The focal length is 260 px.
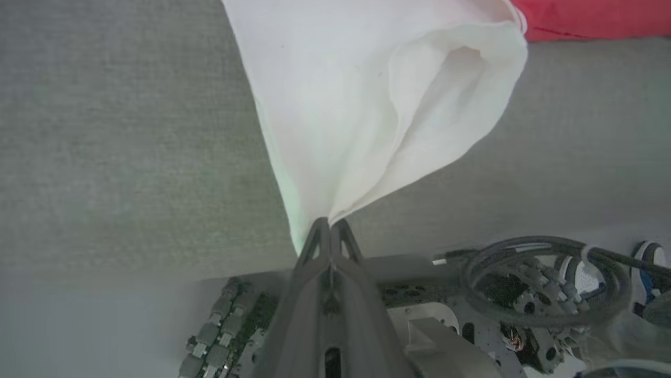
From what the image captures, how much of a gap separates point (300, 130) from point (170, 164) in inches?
2.71

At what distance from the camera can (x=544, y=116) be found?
172 millimetres

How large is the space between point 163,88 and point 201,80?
19mm

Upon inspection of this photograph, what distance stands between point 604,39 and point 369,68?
0.569 ft

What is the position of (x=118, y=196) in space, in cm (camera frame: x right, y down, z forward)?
(-11.0, 0.7, 12.9)

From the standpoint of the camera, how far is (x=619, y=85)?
6.92 inches

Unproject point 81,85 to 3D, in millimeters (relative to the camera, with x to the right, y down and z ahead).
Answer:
(-123, -47, 120)

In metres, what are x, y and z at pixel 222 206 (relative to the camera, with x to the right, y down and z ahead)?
(-0.062, 0.013, 0.141)

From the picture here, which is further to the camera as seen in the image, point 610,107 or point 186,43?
point 610,107

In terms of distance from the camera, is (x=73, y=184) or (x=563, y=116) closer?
(x=73, y=184)

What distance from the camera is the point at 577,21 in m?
0.160

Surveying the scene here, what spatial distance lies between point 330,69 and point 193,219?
111 mm

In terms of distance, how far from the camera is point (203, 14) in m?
0.126

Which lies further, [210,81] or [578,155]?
[578,155]

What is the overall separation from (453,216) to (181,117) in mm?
181

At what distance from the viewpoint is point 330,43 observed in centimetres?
13.9

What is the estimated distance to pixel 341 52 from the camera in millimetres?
141

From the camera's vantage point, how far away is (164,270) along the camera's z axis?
14.4 cm

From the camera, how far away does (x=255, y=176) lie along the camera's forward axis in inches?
5.54

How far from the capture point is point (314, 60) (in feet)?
0.459

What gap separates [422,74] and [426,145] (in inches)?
1.58
